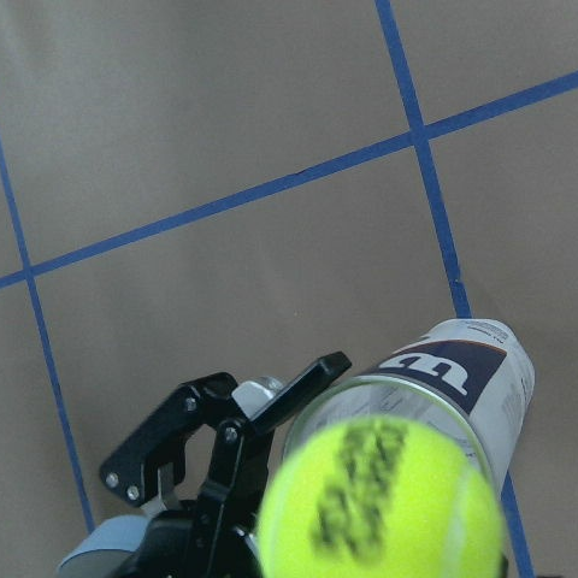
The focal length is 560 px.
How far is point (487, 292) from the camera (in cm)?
37.0
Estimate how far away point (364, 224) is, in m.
0.399
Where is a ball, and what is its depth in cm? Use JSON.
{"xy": [378, 499], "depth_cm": 11.4}
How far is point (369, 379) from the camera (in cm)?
19.3
